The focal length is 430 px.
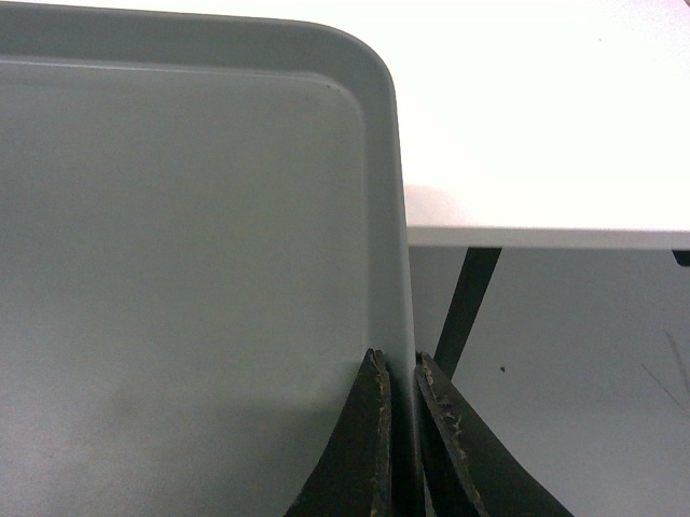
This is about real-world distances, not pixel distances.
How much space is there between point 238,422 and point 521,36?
1.166ft

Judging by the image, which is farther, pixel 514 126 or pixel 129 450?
pixel 514 126

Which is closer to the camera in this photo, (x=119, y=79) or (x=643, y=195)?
(x=119, y=79)

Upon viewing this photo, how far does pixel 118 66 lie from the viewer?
157mm

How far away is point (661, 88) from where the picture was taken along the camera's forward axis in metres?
0.312

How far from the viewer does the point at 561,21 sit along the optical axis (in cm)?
35.1

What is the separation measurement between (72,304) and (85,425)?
0.103 feet

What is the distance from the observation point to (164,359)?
0.104 meters

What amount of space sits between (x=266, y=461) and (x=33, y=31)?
166 millimetres

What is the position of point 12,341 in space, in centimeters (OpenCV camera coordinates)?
(-8.2, 1.8, 10.3)

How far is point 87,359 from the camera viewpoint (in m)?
0.102

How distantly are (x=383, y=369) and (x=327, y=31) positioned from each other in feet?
0.399

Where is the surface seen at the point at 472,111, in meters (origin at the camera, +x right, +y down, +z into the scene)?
(0.079, -0.102, 0.284)

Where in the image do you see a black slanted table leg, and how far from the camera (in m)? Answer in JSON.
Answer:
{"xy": [465, 307], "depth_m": 0.633}

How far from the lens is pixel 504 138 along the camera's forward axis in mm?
273

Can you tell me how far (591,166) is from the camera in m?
0.266

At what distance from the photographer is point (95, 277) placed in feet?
0.373

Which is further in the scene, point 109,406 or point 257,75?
point 257,75
